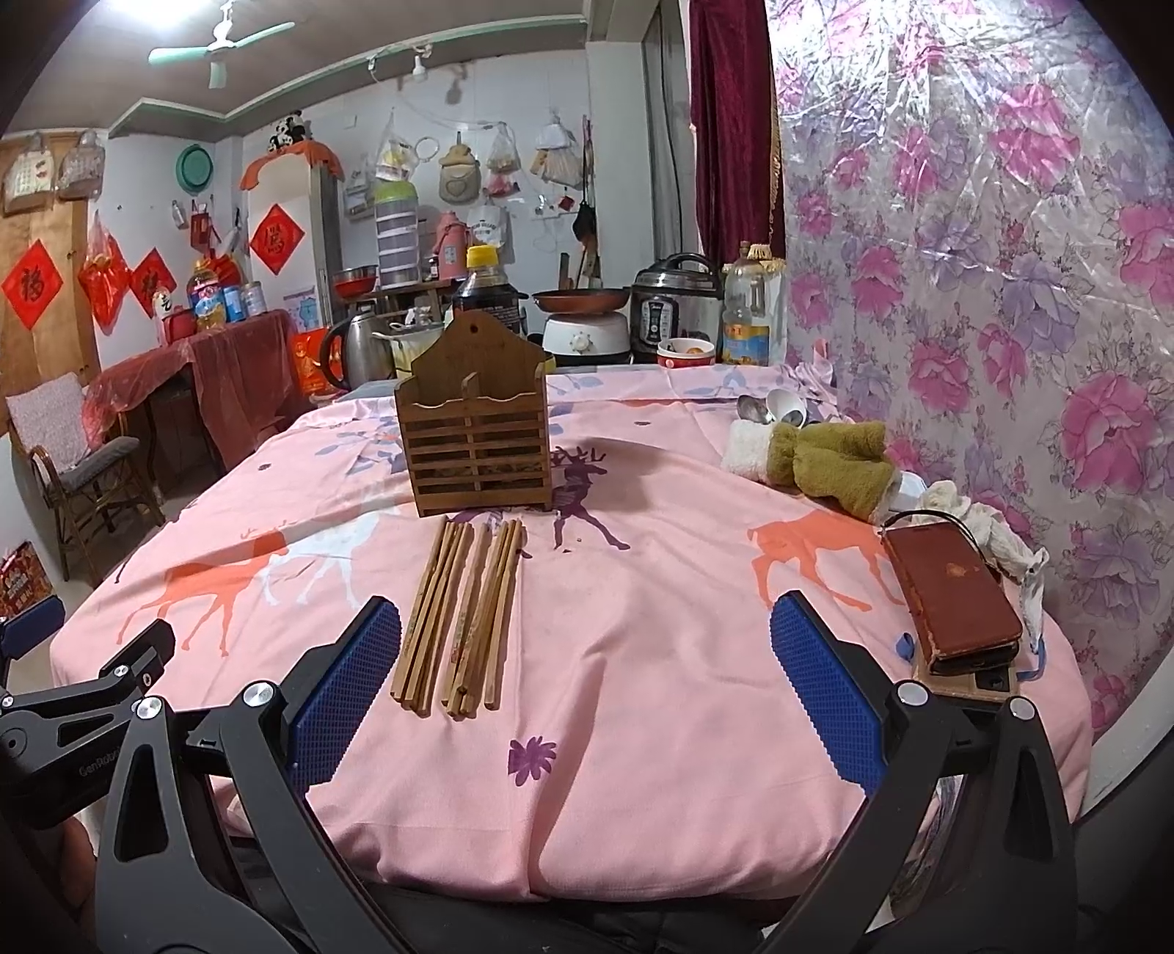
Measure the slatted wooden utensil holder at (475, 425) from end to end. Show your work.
Physical size ~ 20.4 cm
Opposite edges: (465, 311), (478, 508)
Apparent size = sqrt((478 - 465)**2 + (508 - 311)**2) = 197 px
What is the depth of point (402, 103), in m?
1.921
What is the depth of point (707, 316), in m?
1.060
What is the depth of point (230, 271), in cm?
208.0
